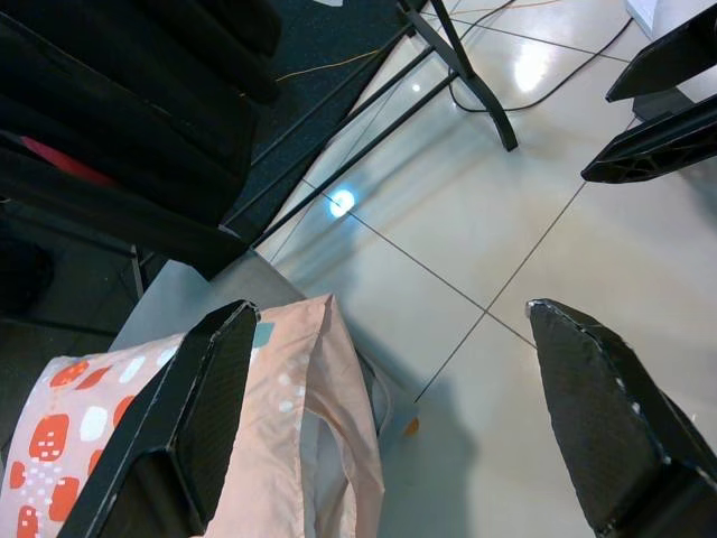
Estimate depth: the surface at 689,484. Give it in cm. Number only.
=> 6.4
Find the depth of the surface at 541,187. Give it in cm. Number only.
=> 86.3
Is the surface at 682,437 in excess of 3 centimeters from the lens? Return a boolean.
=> True
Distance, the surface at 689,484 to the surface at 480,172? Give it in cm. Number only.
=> 92.8
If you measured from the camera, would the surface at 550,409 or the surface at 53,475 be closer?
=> surface at 550,409
